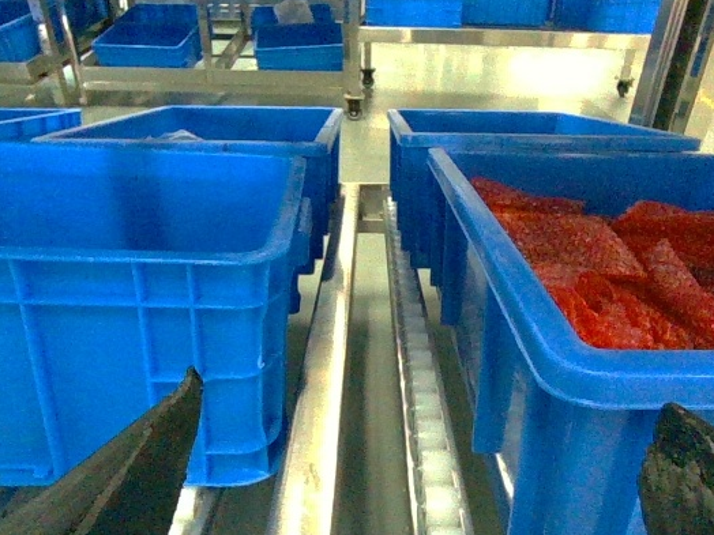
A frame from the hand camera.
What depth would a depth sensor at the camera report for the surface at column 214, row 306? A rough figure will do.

29 centimetres

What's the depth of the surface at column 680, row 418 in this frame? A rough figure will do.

9 centimetres

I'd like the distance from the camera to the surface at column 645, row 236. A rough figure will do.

55 centimetres

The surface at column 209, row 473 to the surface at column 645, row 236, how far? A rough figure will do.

47 centimetres

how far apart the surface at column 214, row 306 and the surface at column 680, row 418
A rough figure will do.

24 centimetres

